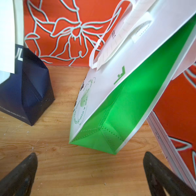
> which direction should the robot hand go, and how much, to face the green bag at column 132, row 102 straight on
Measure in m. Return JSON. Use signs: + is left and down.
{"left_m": -0.063, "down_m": -0.005}
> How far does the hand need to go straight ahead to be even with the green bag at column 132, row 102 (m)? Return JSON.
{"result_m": 0.083}
